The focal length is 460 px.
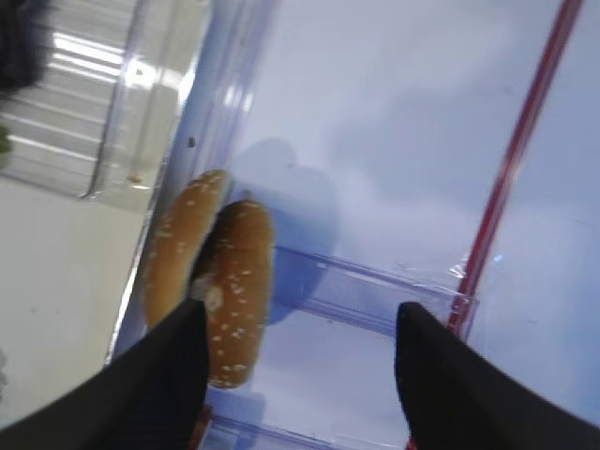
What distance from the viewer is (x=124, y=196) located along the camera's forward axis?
279 millimetres

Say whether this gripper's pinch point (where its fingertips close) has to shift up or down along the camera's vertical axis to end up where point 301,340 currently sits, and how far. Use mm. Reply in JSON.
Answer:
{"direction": "down", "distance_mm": 48}

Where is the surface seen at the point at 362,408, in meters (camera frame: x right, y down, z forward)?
(0.012, 0.039, 0.091)

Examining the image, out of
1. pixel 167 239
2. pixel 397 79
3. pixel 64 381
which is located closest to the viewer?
pixel 167 239

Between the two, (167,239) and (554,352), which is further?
(554,352)

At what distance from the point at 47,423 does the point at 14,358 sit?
27.4cm

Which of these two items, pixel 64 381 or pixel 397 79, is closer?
pixel 397 79

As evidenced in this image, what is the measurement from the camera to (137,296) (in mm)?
277

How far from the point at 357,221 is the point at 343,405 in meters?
0.11

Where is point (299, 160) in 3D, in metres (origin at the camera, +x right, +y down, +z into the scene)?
(-0.002, -0.030, 0.275)

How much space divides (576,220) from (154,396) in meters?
0.27

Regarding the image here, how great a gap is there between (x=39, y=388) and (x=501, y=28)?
355 millimetres

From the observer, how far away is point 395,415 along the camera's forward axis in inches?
2.75

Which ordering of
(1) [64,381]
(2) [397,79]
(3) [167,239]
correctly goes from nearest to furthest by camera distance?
(3) [167,239] → (2) [397,79] → (1) [64,381]

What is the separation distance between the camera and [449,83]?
0.881 feet

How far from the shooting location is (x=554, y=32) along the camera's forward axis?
0.866 feet

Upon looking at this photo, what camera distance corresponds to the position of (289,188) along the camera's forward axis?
0.909ft

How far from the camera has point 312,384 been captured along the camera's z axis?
0.29 meters

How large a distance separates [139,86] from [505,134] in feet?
0.71

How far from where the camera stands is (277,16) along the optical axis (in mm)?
268

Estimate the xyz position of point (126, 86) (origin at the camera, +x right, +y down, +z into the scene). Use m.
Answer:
(-0.104, -0.073, 0.272)

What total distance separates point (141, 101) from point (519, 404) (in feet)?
0.84

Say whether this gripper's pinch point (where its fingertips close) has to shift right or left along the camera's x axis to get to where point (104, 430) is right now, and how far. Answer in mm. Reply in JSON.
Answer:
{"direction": "left", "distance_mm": 27}

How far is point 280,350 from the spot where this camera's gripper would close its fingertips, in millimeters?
176

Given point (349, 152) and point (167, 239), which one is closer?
point (167, 239)

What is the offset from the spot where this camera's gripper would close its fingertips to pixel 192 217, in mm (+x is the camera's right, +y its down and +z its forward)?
(-47, -30, 78)

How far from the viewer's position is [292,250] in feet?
0.92
